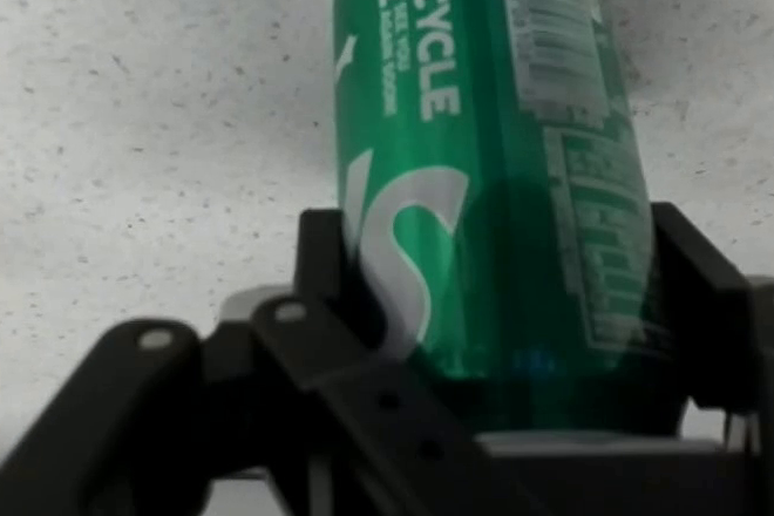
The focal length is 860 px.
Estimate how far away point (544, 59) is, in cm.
14.9
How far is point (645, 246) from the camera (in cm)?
14.1
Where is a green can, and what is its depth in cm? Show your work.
Position in the image: (476, 76)
Edge pixels: (337, 181), (639, 160)
Span in pixels = sqrt((639 - 337)^2 + (181 - 160)^2) = 303 px
Physical span: about 5.3 cm
Depth = focal length * physical span / span in pixels = 860 * 5.3 / 303 = 15.0 cm
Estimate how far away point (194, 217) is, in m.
0.268
